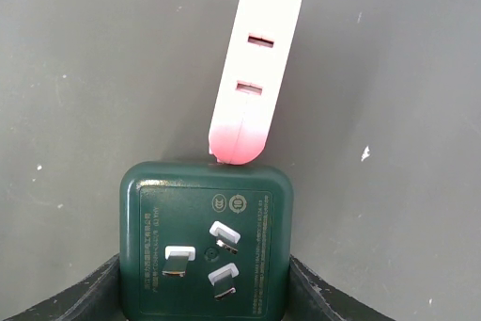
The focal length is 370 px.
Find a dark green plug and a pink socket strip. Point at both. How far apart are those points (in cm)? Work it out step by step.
Dark green plug: at (207, 243), depth ≈ 11.9 cm
Pink socket strip: at (255, 69), depth ≈ 10.3 cm
Difference in the image plane ≈ 5.2 cm
Depth difference = 11.9 - 10.3 = 1.6 cm
Total distance = √(difference in the image plane² + depth difference²) = √(5.2² + 1.6²) = 5.4 cm
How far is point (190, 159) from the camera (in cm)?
17.4
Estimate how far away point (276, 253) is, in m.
0.121
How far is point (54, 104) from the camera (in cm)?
17.4
